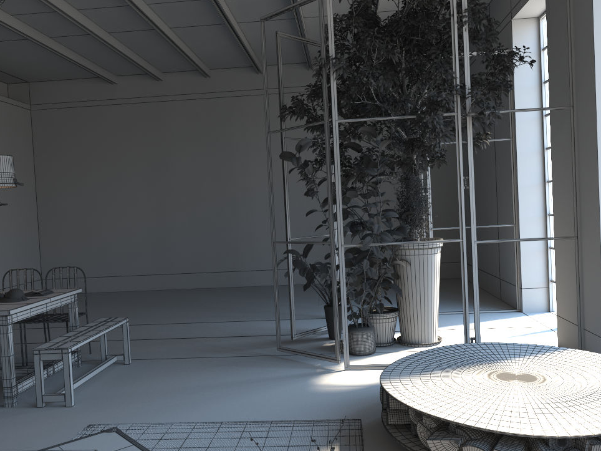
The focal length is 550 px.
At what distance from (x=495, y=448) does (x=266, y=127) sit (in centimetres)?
375

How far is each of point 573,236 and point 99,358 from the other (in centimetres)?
488

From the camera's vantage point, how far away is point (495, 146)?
804 cm

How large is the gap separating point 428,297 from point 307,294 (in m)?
4.16

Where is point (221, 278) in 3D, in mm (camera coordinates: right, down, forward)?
(-1587, 1059, 11039)

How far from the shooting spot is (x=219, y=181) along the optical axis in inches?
432

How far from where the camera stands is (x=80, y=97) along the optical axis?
36.6 ft

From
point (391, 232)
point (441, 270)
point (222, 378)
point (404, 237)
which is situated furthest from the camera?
point (441, 270)

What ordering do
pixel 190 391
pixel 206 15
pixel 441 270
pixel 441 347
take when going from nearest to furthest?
pixel 441 347, pixel 190 391, pixel 206 15, pixel 441 270

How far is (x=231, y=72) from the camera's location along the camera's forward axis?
1089 cm

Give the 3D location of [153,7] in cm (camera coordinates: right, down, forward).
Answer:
(-201, -297, 755)

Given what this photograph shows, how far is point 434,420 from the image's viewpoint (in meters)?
3.01

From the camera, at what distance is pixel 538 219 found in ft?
23.3

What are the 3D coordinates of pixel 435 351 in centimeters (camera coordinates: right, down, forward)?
(101, 94, 412)

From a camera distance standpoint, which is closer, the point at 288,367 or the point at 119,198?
the point at 288,367

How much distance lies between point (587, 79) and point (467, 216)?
5663 mm

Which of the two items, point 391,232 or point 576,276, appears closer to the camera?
point 576,276

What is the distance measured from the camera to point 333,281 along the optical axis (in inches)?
198

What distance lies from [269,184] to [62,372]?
2.75m

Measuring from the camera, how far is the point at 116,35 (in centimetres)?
863

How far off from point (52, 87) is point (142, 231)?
342 centimetres

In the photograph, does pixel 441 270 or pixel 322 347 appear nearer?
pixel 322 347

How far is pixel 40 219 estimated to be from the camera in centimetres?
1129
